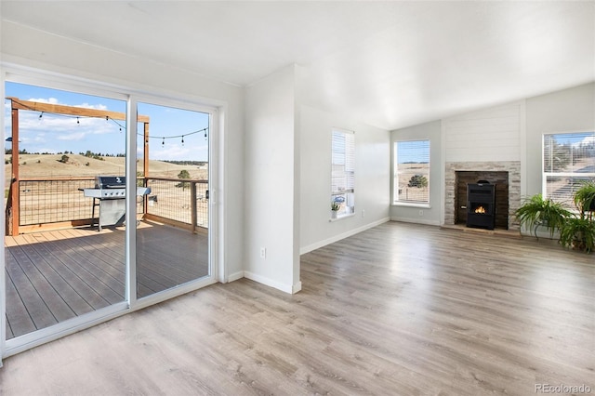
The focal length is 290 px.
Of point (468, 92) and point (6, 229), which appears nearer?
point (6, 229)

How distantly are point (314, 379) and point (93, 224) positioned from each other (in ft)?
7.54

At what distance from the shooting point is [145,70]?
2684 millimetres

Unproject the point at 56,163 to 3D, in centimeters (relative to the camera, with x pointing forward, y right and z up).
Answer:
(236, -194, 28)

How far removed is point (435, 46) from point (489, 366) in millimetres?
2896

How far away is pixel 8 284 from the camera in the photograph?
2305mm

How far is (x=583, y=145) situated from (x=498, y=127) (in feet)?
4.61

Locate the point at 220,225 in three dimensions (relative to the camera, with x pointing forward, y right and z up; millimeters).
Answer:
(3438, -899, -321)

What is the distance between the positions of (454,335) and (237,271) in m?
2.34

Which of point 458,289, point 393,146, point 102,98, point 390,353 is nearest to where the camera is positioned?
point 390,353

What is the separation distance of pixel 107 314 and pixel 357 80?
3698 millimetres

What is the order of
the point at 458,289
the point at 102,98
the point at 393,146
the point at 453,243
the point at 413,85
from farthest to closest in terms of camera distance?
the point at 393,146, the point at 453,243, the point at 413,85, the point at 458,289, the point at 102,98

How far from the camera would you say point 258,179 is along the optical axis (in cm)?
345

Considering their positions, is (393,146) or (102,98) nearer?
(102,98)

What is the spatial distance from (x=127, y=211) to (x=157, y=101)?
1.10 metres

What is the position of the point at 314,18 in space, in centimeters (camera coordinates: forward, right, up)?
(227, 13, 139)

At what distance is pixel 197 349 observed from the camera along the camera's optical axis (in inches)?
84.8

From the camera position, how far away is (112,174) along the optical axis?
265 cm

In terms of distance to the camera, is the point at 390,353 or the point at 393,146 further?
the point at 393,146

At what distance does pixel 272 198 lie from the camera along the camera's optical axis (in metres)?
3.31

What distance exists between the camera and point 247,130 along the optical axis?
11.6ft

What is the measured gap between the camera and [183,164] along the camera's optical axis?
3191mm

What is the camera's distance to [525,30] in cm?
293
